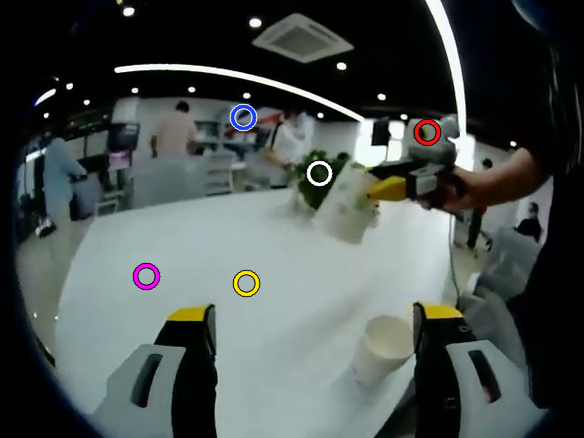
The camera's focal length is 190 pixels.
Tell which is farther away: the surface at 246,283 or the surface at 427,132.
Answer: surface at 246,283
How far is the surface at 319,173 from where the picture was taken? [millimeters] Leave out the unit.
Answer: 737
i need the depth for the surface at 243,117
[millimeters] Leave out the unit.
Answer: 4605
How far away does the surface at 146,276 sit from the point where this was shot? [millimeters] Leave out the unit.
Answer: 337
